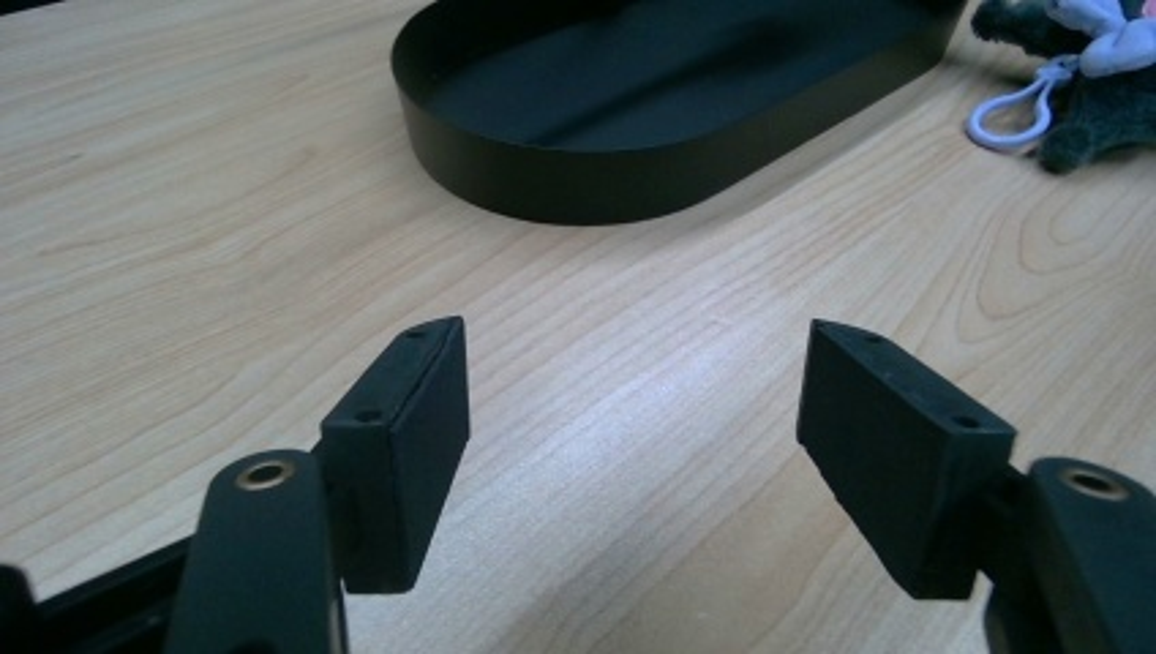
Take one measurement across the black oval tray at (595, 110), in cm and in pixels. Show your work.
Real size ~ 18.3 cm
Edge pixels: (404, 111), (857, 111)
Size in pixels = 857 - 404 = 453 px
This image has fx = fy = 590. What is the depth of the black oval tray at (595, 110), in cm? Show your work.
Distance from the camera = focal length * real size / size in pixels = 590 * 18.3 / 453 = 23.8 cm
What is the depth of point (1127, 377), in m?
0.165
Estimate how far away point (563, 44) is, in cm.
29.2
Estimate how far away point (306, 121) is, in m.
0.256
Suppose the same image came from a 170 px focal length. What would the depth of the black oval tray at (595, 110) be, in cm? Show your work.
Distance from the camera = focal length * real size / size in pixels = 170 * 18.3 / 453 = 6.9 cm
